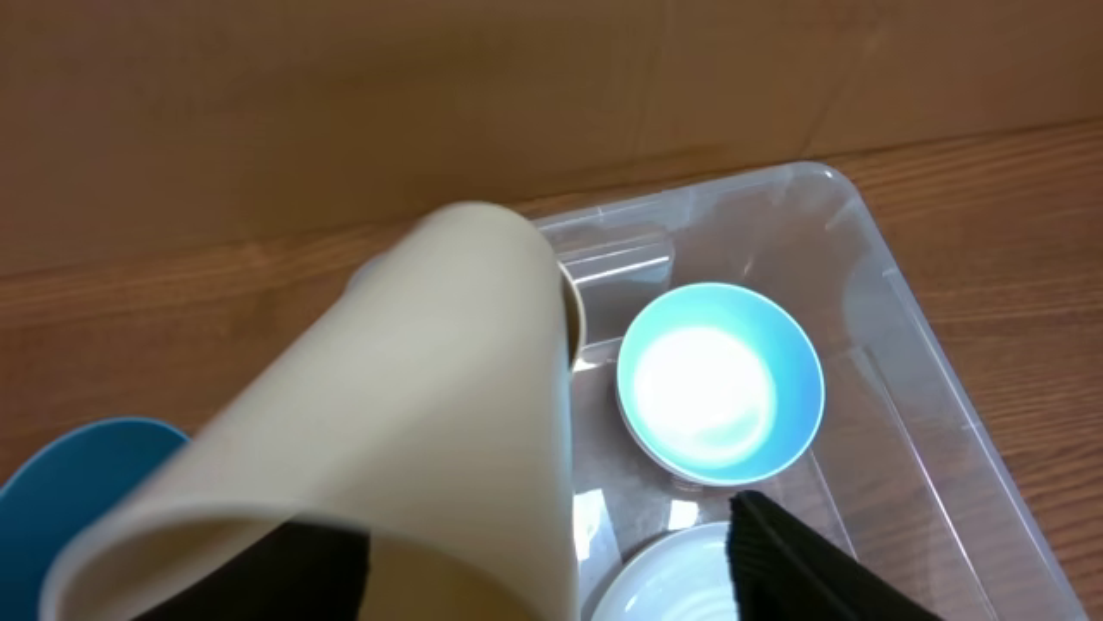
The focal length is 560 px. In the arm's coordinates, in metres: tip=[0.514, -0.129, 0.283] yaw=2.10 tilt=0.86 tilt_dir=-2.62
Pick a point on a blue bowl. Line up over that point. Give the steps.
Blue bowl: at (717, 363)
Where the gripper would land: (547, 540)
Gap right in the picture ≈ 0.107 m
Gap up in the picture ≈ 0.106 m
Picture right, in the arm's axes = (cos(yaw), sin(yaw)) = (cos(2.10), sin(2.10)) = (-0.505, 0.863)
Picture up, in the arm's axes = (-sin(yaw), cos(yaw)) = (-0.863, -0.505)
Move = gap right × picture right + gap up × picture up = 0.107 × (-0.505, 0.863) + 0.106 × (-0.863, -0.505) = (-0.146, 0.039) m
Target = tip + move = (0.514, -0.129) + (-0.146, 0.039) = (0.368, -0.090) m
Length of the move = √((-0.146)² + 0.039²) = 0.151 m
Already lined up (within 0.02 m)? 0.151 ≥ 0.02, so no
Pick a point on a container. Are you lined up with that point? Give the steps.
Container: at (898, 483)
Where the gripper would land: (547, 540)
Gap right in the picture ≈ 0.196 m
Gap up in the picture ≈ 0.030 m
Picture right, in the arm's axes = (cos(yaw), sin(yaw)) = (cos(2.10), sin(2.10)) = (-0.505, 0.863)
Picture up, in the arm's axes = (-sin(yaw), cos(yaw)) = (-0.863, -0.505)
Move = gap right × picture right + gap up × picture up = 0.196 × (-0.505, 0.863) + 0.030 × (-0.863, -0.505) = (-0.125, 0.154) m
Target = tip + move = (0.514, -0.129) + (-0.125, 0.154) = (0.389, 0.025) m
Length of the move = √((-0.125)² + 0.154²) = 0.198 m
Lined up (within 0.02 m)? 0.198 ≥ 0.02, so no
